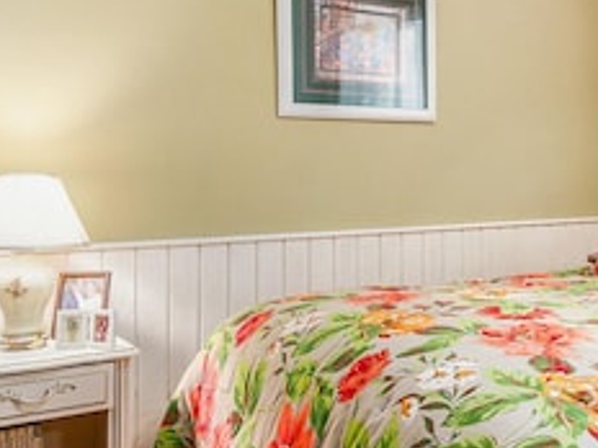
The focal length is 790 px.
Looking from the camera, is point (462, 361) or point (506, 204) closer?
point (462, 361)

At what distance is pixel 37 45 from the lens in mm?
2734

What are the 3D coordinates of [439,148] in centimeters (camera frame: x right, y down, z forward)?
(63, -34, 345)

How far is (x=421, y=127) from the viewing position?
340 centimetres

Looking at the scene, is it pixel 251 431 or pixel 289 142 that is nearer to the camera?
pixel 251 431

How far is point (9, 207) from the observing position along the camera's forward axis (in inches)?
93.5

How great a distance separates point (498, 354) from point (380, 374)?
25cm

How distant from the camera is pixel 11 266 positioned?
269 cm

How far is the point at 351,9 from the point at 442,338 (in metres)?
1.84

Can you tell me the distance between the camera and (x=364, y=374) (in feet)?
5.45

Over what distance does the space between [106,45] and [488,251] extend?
1.85 meters

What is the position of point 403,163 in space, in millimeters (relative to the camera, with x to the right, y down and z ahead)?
(458, -260, 3367)

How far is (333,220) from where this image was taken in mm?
3234

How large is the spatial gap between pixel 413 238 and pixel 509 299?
1057 millimetres

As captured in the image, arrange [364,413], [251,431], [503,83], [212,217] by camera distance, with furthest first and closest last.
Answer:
[503,83]
[212,217]
[251,431]
[364,413]

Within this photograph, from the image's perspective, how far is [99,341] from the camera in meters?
2.59

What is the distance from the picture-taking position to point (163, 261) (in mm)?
2910

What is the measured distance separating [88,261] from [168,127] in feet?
1.77

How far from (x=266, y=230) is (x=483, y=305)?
1.09 m

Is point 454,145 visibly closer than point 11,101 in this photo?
No

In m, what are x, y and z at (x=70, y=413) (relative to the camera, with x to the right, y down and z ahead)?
(-0.64, 0.54, 2.43)

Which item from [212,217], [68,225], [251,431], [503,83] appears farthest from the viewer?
[503,83]

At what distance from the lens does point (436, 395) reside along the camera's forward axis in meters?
1.46
